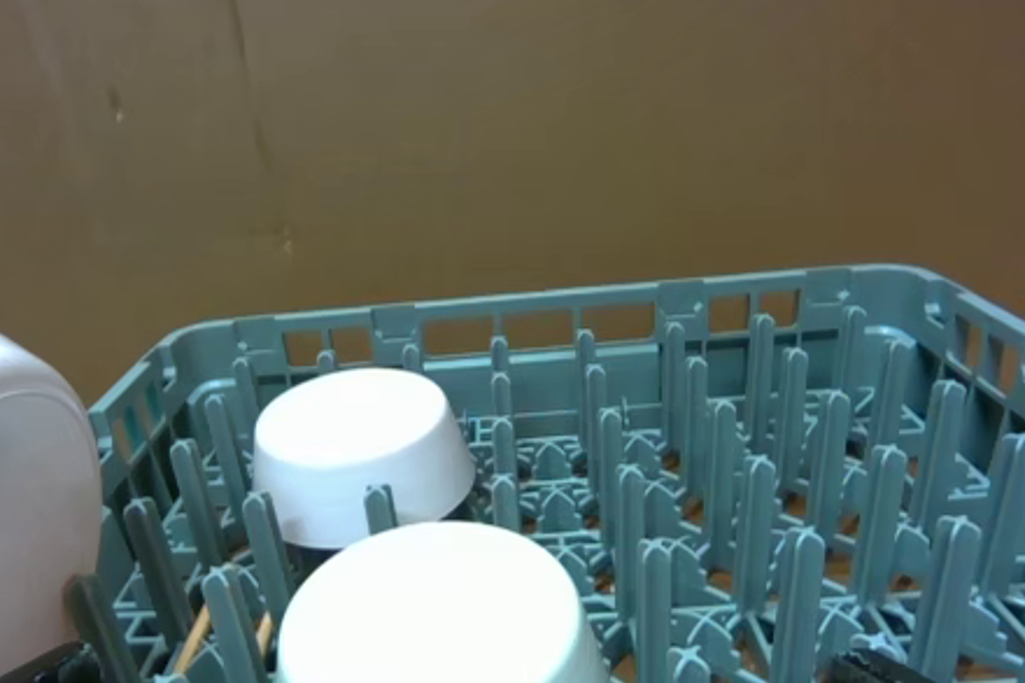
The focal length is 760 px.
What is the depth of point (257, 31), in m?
0.52
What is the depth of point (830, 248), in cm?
58.1
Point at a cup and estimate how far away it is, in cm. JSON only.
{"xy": [441, 679], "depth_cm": 21.3}
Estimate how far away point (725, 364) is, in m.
0.50
